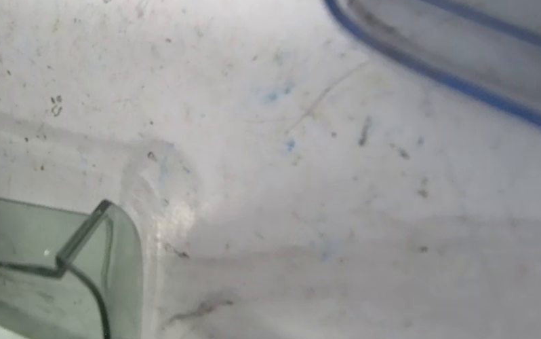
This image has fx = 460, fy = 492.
Operator: The spot at (157,18) is how far from the camera?
Robot: Approximately 98 mm
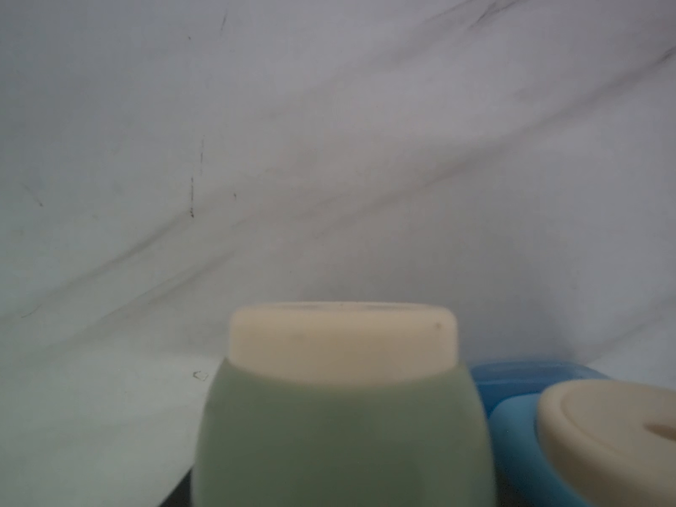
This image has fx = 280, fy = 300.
Operator: The green sharpener @ (344,438) is how far from the camera?
Robot: Approximately 69 mm
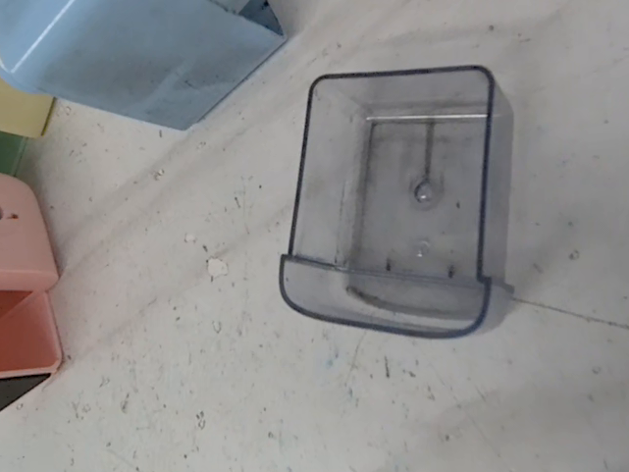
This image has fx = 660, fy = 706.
Operator: The smoky grey-blue tray @ (396,201) is how far from the camera?
Robot: Approximately 195 mm
